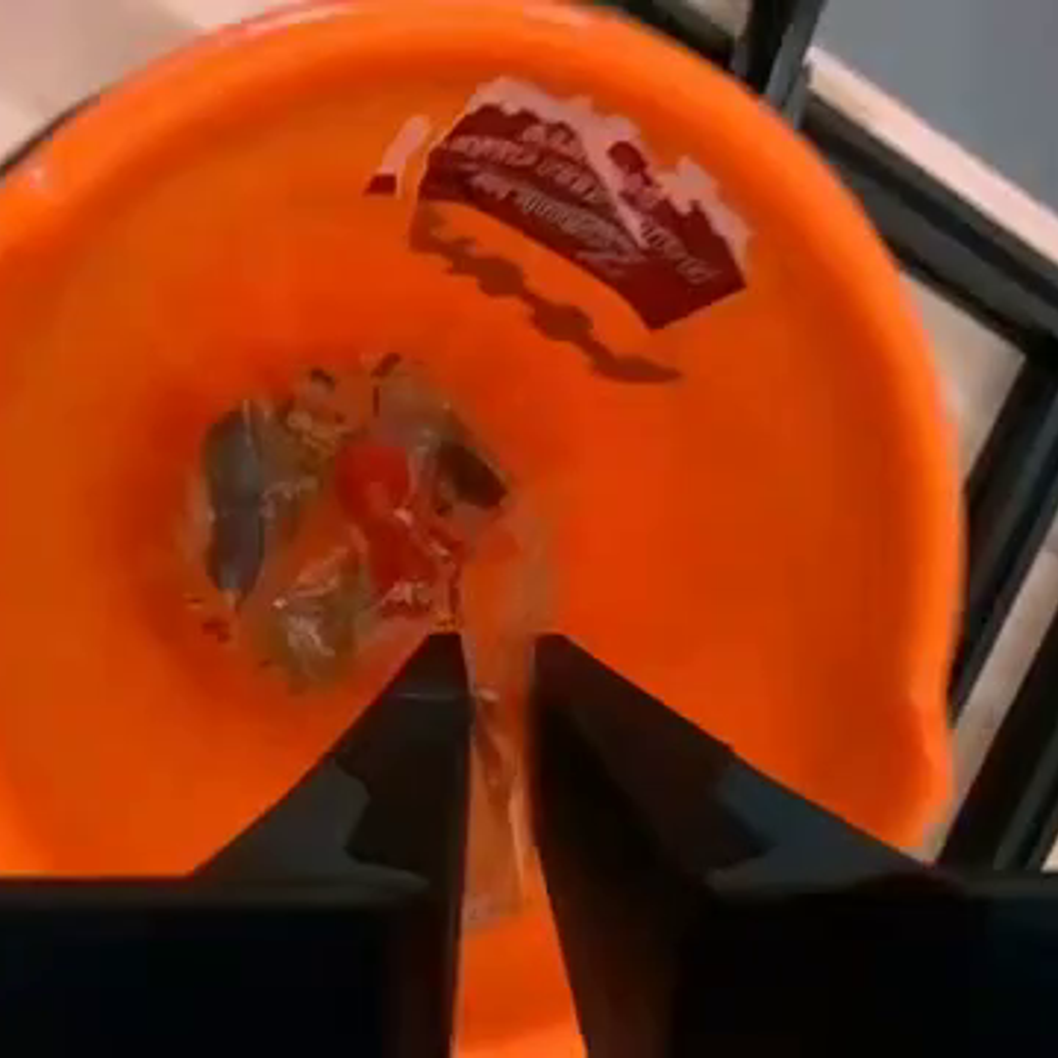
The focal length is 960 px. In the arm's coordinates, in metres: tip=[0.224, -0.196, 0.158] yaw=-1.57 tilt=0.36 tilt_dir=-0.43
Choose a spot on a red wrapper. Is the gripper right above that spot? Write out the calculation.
Red wrapper: pixel (383, 486)
Going straight down, the gripper lands at: (379, 569)
Gap right in the image: about 0.000 m
Gap up in the image: about 0.022 m
Image right, in the arm's axes = (cos(yaw), sin(yaw)) = (cos(-1.57), sin(-1.57)) = (0.001, -1.000)
Image up, in the arm's axes = (-sin(yaw), cos(yaw)) = (1.000, 0.001)
Move = gap right * image right + gap up * image up = 0.000 * (0.001, -1.000) + 0.022 * (1.000, 0.001) = (0.022, 0.000) m
Goal = tip + move = (0.224, -0.196) + (0.022, 0.000) = (0.246, -0.196) m
Length of the move = sqrt(0.022^2 + 0.000^2) = 0.022 m
Lined up (within 0.02 m)? 0.022 >= 0.02, so no
